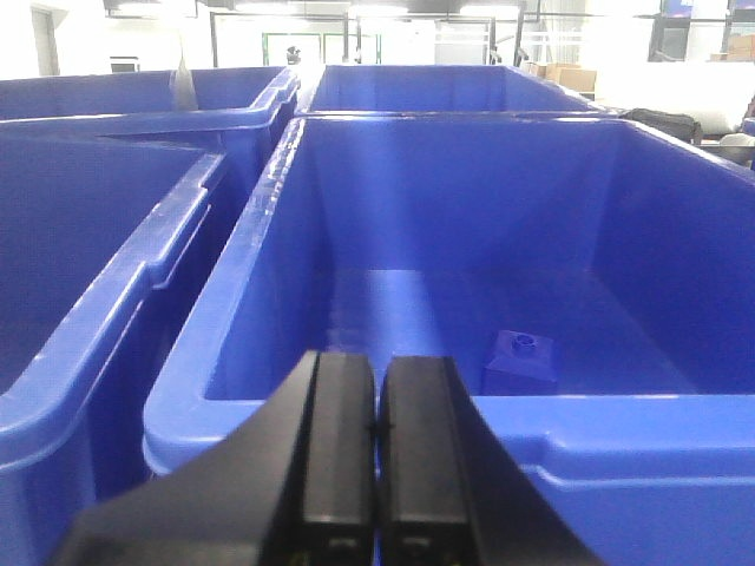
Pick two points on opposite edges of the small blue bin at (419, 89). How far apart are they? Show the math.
Physical size ~ 33.3 cm
Edges: (307, 90), (565, 89)
Size in the image = sqrt((565 - 307)**2 + (90 - 89)**2) = 258 px
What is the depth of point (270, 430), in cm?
8.7
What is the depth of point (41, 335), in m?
0.51
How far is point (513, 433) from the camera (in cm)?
16.7
